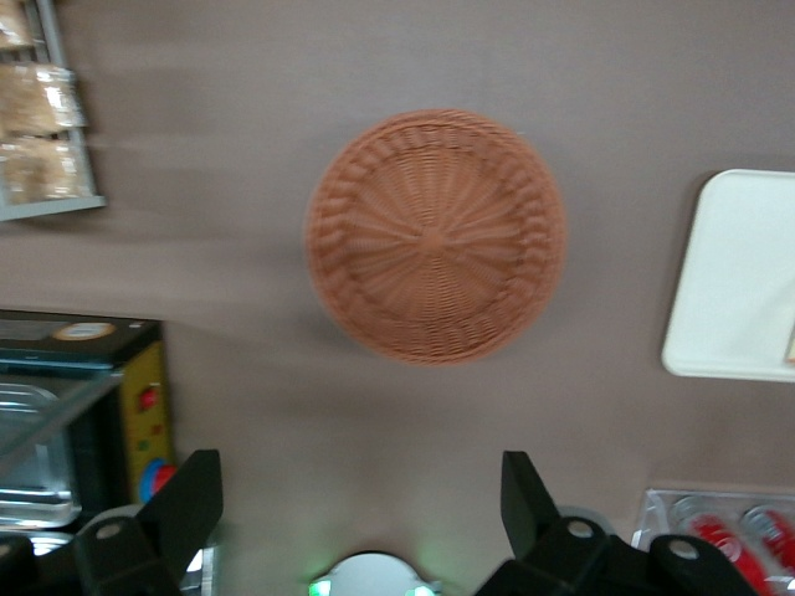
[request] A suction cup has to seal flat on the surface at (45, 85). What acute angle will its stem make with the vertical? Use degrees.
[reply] 6
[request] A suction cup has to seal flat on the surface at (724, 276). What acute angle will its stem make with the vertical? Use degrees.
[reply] 0
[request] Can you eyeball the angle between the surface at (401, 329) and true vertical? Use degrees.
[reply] 47
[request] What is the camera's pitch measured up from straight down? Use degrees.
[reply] 17
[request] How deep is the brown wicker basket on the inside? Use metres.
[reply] 0.05
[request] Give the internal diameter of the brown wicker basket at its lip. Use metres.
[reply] 0.27
